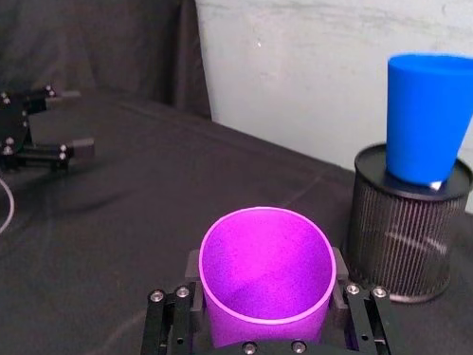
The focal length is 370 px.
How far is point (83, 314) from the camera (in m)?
0.283
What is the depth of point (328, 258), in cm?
14.8
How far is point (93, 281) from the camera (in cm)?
31.3
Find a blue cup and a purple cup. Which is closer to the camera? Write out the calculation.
Blue cup: pixel (434, 90), depth ≈ 22.7 cm
Purple cup: pixel (268, 269), depth ≈ 17.3 cm
Comparison: 17.3 < 22.7
Answer: purple cup
